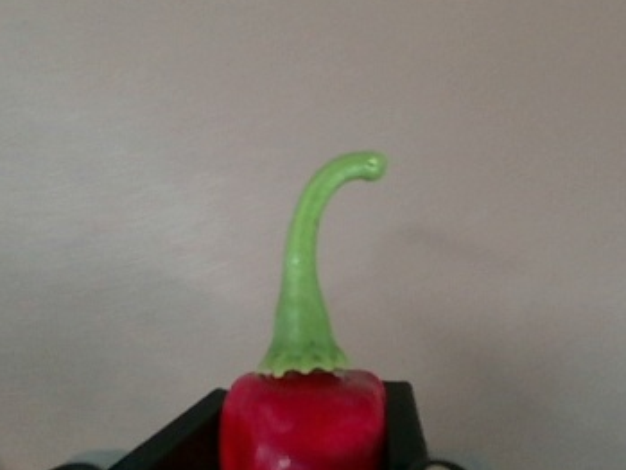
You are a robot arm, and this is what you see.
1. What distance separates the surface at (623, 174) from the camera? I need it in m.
0.257
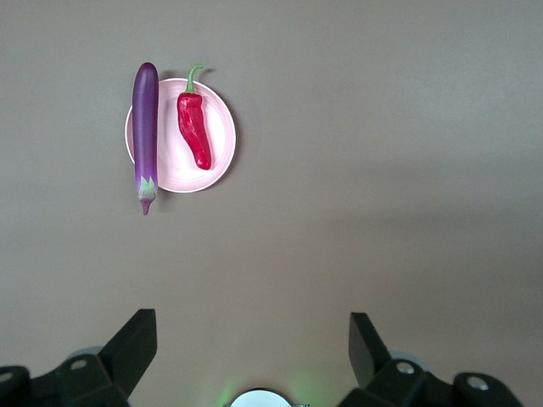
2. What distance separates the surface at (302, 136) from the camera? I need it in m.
0.592
